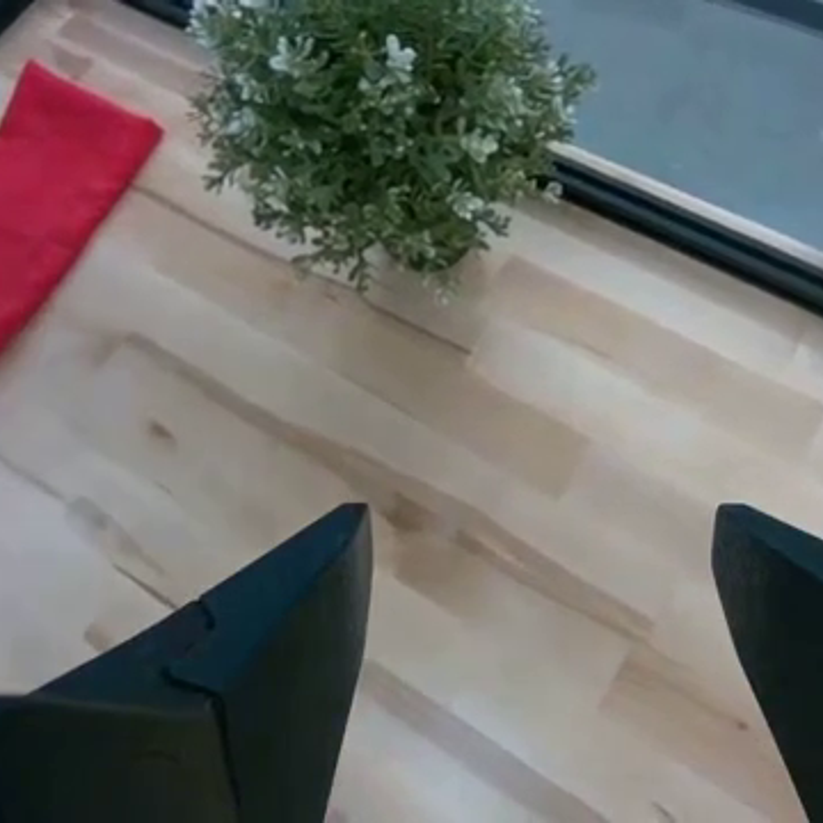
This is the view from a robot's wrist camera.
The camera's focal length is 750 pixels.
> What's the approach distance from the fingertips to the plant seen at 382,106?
0.259 m
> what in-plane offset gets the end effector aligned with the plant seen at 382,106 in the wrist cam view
0.059 m to the left and 0.067 m up
